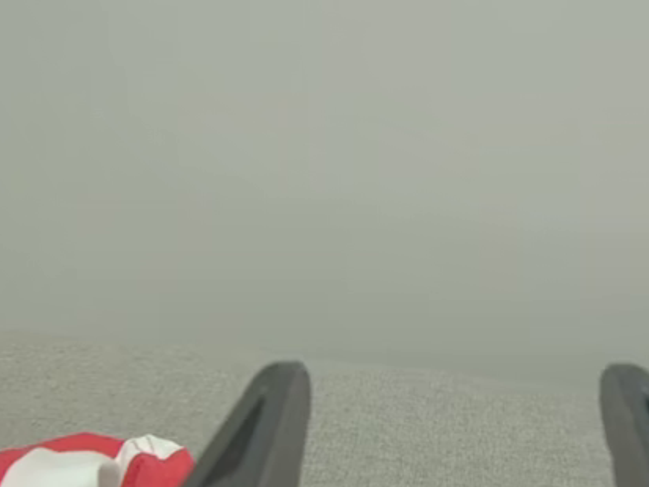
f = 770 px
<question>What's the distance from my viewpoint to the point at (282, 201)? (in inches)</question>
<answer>I'd estimate 28.4 inches.</answer>
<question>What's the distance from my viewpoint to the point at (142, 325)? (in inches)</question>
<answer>I'd estimate 31.3 inches.</answer>
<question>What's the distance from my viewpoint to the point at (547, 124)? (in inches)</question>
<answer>I'd estimate 25.2 inches.</answer>
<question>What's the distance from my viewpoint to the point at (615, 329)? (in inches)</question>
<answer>I'd estimate 26.7 inches.</answer>
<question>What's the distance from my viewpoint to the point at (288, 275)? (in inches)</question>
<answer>I'd estimate 29.2 inches.</answer>
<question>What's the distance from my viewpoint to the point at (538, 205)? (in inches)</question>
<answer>I'd estimate 26.1 inches.</answer>
